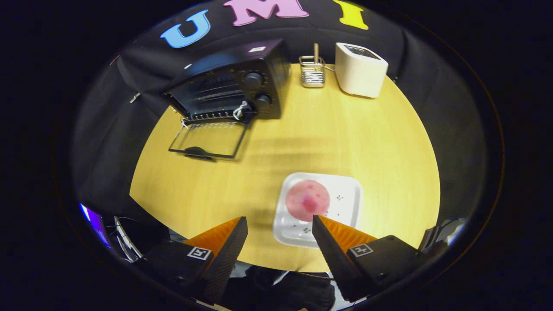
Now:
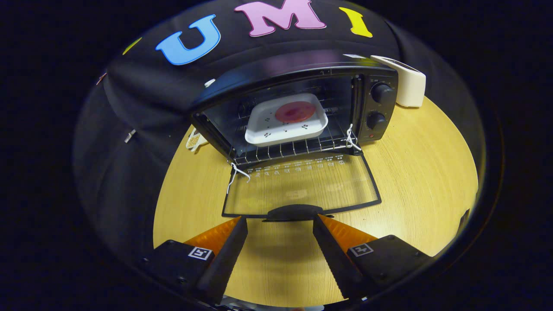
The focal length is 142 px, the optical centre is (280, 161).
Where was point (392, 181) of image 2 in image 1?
[269, 149]
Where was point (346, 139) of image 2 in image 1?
[235, 111]
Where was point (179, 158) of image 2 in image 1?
[167, 116]
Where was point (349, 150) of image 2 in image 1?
[243, 120]
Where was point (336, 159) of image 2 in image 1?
[240, 125]
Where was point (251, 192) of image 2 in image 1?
[191, 140]
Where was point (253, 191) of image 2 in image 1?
[192, 139]
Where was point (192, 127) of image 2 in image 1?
hidden
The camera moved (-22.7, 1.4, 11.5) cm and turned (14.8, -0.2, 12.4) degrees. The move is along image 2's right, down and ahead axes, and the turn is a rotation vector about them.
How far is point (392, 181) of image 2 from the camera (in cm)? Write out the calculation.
In image 1: (269, 149)
Lens distortion: too large to triangulate
Estimated depth ≈ 20.0 cm
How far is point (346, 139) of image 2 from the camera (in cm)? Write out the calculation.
In image 1: (235, 111)
Lens distortion: too large to triangulate
Estimated depth ≈ 20.9 cm
